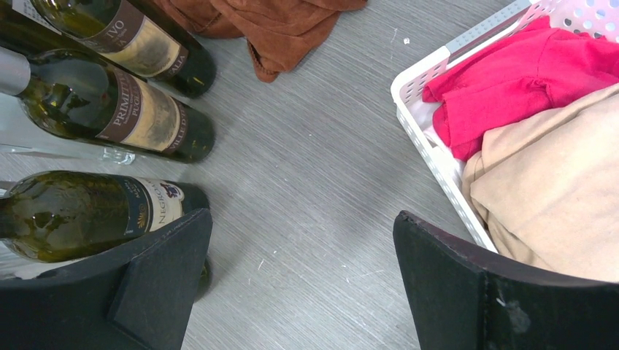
[request] Tell me the move, in the camera's own directions (left/right, up/down, forward/back), that brings the wine bottle seen at <74, 213> to where the orange cloth seen at <285, 25> is. In mm, please. Count left and up and forward as positive.
[reply] [-149, 214, 152]
[request] Which way, left or right, should the basket seen at <590, 16> be dragged across the image to reach the orange cloth seen at <285, 25>?
[reply] left
[request] Judging by the image, which way, down or up, should the wine bottle seen at <74, 213> go to reach the basket seen at <590, 16>?
[reply] up
[request] Would the fingertips overshoot the level of the basket seen at <590, 16> were the gripper moved 100 millimetres forward along its axis?
[reply] No
